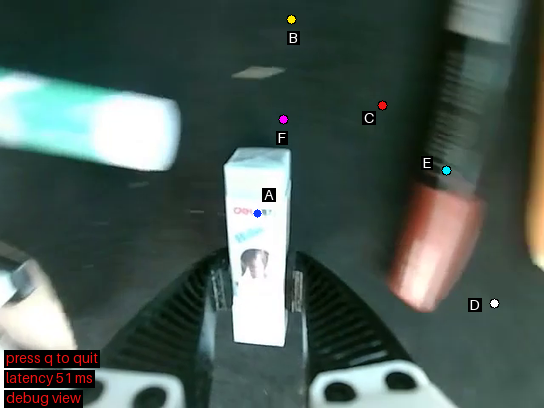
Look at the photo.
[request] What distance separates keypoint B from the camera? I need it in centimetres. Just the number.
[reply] 11.6
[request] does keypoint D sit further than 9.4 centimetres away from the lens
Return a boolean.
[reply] true
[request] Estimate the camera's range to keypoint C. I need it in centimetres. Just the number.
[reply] 12.3
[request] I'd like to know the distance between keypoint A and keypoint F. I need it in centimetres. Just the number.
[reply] 3.5
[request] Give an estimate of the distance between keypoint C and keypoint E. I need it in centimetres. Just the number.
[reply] 3.2
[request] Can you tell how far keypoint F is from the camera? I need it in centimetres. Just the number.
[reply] 12.9
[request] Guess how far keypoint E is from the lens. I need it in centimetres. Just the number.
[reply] 13.1
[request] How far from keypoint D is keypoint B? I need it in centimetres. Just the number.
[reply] 13.4
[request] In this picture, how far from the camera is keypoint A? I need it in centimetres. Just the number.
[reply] 11.7
